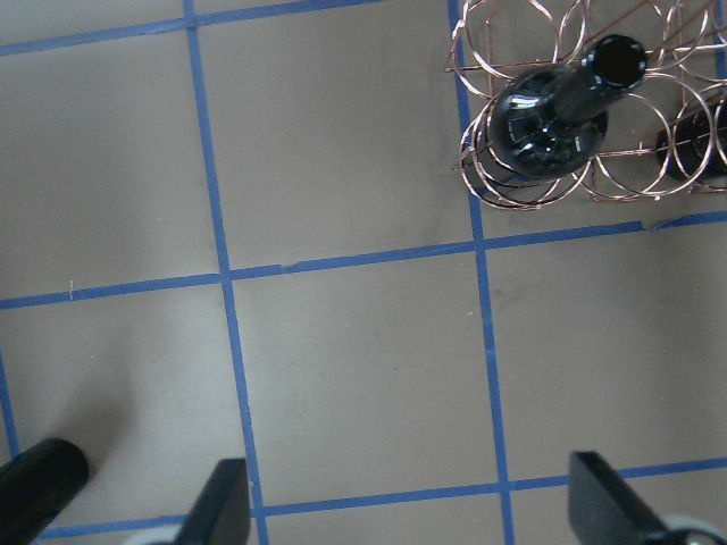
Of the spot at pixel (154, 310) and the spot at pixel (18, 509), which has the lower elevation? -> The spot at pixel (154, 310).
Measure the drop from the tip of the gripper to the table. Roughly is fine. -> 344 mm.
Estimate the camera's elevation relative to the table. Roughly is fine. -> 498 mm.
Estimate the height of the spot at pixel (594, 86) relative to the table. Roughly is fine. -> 246 mm.
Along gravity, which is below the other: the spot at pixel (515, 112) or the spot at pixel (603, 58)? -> The spot at pixel (515, 112).
